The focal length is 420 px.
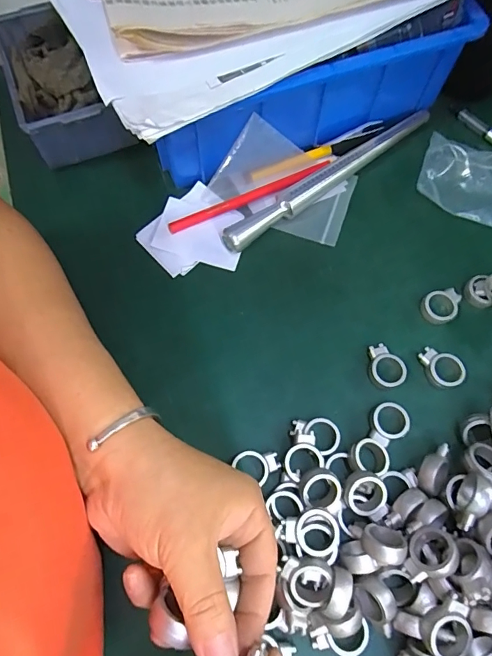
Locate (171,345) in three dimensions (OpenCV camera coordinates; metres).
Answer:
(-0.058, 0.014, 0.331)

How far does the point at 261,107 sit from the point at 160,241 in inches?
5.26

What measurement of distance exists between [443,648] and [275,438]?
0.149 meters

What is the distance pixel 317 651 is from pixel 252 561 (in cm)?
9.9

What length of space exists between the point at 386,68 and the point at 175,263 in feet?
0.756

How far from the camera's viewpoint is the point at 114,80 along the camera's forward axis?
1.026 ft

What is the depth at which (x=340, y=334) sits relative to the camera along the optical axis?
33.3 centimetres

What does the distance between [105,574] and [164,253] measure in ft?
0.767

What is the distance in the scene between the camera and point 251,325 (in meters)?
0.338

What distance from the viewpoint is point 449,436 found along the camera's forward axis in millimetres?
305

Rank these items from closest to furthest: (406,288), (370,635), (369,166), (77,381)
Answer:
1. (77,381)
2. (370,635)
3. (406,288)
4. (369,166)

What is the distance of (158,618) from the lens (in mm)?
189

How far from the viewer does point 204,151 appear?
0.360 metres

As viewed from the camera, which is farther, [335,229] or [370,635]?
[335,229]

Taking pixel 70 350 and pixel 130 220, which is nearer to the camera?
pixel 70 350

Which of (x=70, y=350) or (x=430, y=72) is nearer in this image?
(x=70, y=350)

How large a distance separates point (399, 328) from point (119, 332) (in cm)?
22.2

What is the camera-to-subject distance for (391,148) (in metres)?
0.396

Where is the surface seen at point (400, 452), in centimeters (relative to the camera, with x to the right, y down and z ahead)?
(10.9, 8.8, 29.7)

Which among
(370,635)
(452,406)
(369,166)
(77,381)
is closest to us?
(77,381)

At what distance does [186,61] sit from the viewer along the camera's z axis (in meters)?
0.320

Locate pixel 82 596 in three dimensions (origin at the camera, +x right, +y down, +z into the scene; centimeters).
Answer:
(-8.2, 13.4, 21.2)

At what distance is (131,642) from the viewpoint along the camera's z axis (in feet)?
0.833
